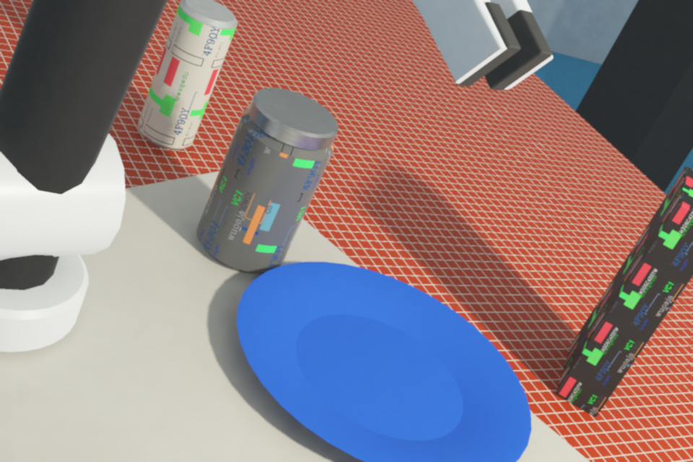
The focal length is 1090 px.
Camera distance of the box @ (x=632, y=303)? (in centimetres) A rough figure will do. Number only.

87

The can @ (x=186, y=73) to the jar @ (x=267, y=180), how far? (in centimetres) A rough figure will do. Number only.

18

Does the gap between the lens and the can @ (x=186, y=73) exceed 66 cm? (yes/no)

Yes.

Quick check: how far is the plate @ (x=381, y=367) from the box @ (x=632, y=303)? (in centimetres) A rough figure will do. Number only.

21

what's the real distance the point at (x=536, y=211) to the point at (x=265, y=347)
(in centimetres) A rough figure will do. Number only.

52

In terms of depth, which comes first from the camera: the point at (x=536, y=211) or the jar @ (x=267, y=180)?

jar @ (x=267, y=180)

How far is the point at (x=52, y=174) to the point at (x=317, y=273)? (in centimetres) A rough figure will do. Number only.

30

